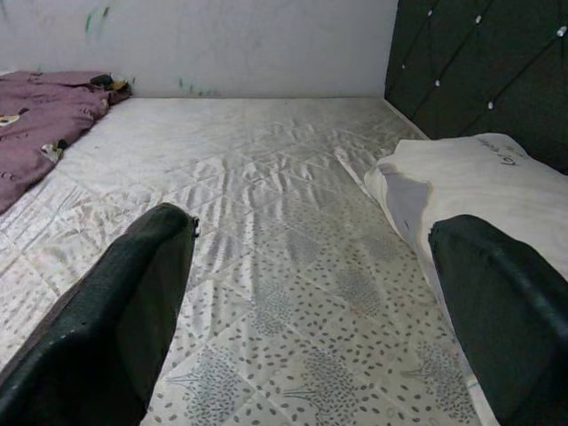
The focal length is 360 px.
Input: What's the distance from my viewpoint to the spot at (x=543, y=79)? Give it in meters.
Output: 0.735
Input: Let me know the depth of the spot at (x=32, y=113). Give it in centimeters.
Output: 118.7
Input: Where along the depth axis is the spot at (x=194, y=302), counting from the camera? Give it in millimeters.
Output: 573
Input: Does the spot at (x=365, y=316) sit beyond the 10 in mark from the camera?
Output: yes
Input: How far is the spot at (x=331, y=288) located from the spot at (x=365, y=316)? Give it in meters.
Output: 0.073
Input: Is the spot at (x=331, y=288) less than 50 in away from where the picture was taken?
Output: yes
